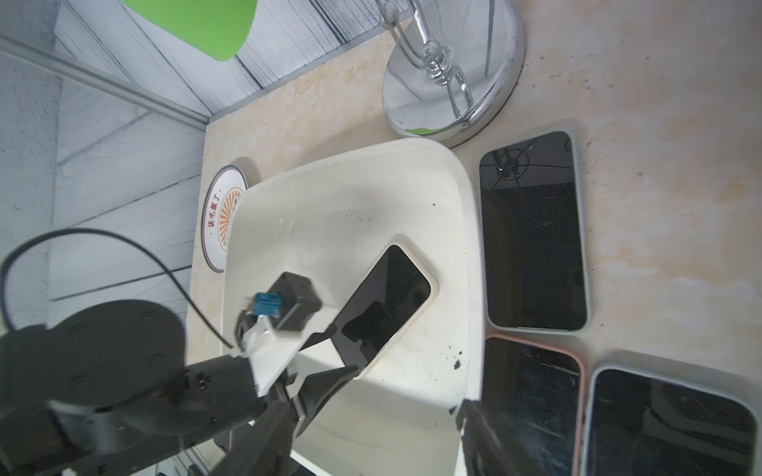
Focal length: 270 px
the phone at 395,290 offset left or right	1.7 centimetres to the right.
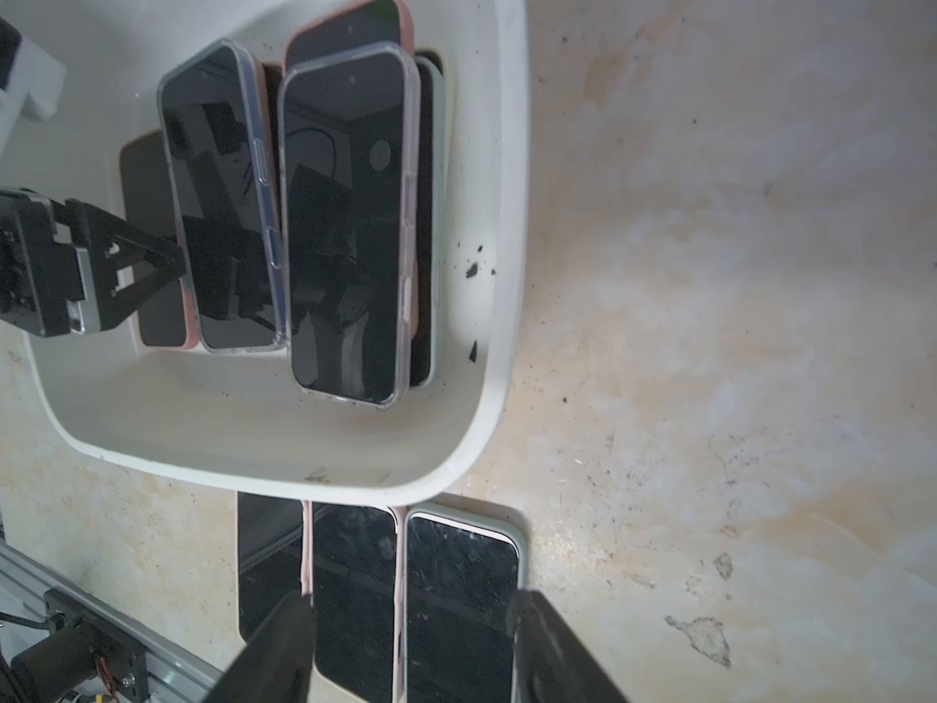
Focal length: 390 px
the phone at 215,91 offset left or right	10.9 centimetres to the left.
